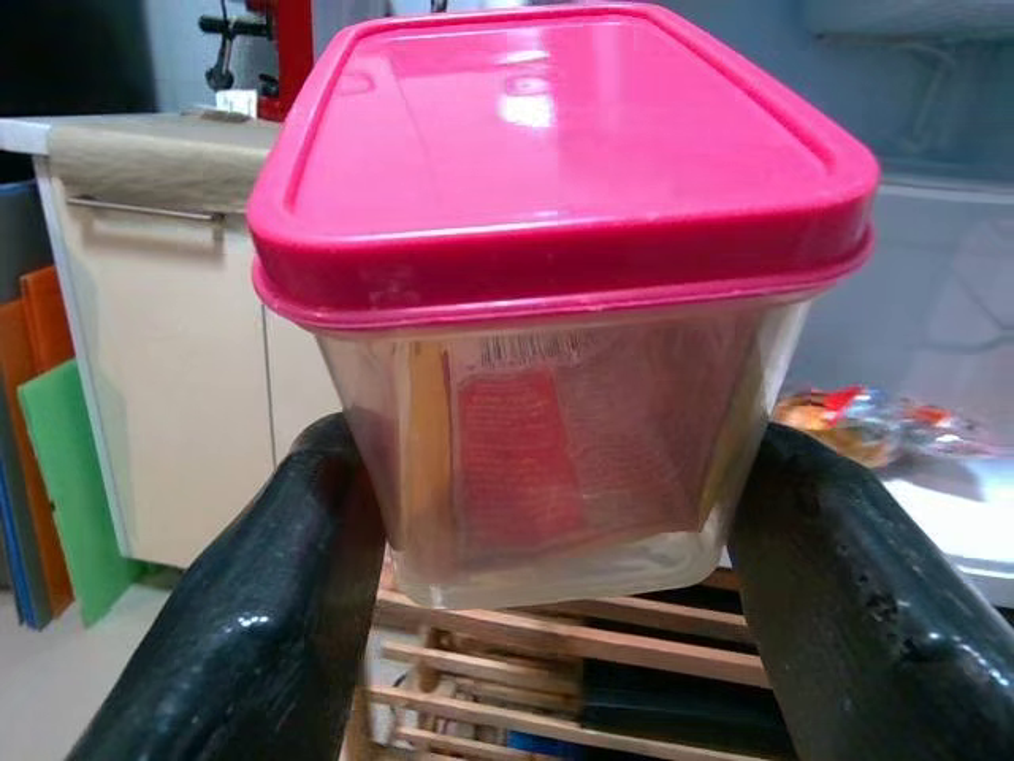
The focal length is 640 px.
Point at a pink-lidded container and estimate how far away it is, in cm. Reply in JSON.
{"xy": [555, 286], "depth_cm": 6.0}
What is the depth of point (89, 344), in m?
0.942
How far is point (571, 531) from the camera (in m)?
0.094
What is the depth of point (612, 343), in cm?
6.8
